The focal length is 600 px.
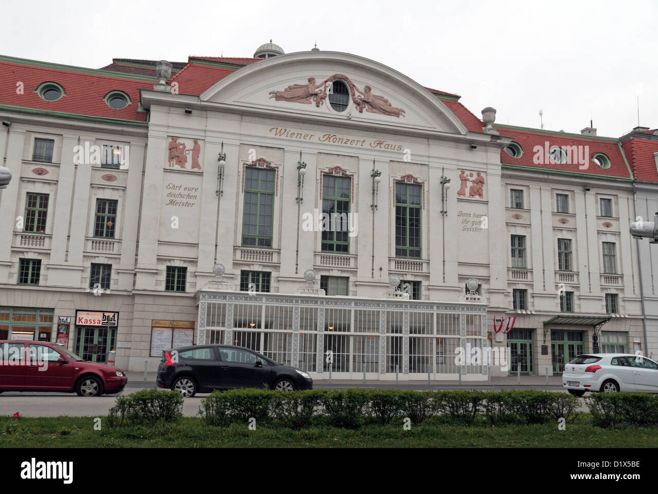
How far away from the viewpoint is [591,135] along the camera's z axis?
4230 centimetres

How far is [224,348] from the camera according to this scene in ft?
60.2

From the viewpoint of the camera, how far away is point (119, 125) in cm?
3231

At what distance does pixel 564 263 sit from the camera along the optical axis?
3853 cm

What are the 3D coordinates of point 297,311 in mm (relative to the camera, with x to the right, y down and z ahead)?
(-1576, 3190, 29582)

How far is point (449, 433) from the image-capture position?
10667 millimetres

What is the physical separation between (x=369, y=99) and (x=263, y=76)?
626 centimetres

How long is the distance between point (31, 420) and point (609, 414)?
37.0ft

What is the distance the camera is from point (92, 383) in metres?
17.6

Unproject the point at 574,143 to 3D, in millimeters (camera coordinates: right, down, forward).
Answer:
(16913, -7104, 41402)

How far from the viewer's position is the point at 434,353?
30957 millimetres

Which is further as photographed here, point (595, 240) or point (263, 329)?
point (595, 240)

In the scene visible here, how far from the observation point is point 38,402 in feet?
50.1

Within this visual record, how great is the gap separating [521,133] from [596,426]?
3147cm

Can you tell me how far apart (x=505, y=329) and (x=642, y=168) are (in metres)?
16.6

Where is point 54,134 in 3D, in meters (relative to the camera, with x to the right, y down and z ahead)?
(-14.42, -5.91, 31.64)

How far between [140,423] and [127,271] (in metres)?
22.1

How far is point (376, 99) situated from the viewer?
3528 cm

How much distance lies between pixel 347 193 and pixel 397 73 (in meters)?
7.72
